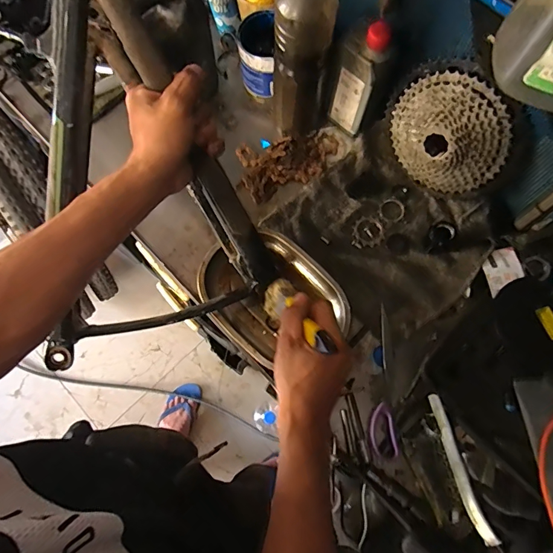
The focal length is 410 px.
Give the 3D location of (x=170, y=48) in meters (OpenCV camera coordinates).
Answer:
(-0.146, -0.314, 0.564)

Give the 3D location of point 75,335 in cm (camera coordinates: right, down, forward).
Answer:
(-22.4, 6.5, 45.5)

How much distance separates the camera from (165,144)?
390mm

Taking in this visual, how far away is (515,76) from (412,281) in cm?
42.8

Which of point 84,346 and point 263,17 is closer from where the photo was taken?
point 263,17

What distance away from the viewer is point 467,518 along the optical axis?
18.87 inches

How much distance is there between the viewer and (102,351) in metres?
1.392

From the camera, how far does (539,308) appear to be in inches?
20.69

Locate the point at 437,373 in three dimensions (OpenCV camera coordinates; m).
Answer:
(0.194, 0.117, 0.495)

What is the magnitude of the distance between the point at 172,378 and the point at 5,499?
3.708 feet

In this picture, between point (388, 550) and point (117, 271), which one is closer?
point (388, 550)

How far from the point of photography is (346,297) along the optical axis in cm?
56.9

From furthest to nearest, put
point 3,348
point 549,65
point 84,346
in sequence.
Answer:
point 84,346 > point 3,348 > point 549,65

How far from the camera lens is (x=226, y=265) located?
1.960ft

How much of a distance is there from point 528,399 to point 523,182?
0.930 ft

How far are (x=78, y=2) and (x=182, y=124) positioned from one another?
0.135 metres

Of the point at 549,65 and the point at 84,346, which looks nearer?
the point at 549,65

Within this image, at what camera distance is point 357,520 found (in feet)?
3.905

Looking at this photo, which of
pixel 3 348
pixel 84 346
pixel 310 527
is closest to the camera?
pixel 3 348

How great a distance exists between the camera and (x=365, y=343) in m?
0.578

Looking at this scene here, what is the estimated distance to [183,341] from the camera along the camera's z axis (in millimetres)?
1396

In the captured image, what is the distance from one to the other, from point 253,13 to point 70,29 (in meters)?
0.355

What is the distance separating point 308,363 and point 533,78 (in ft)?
0.982
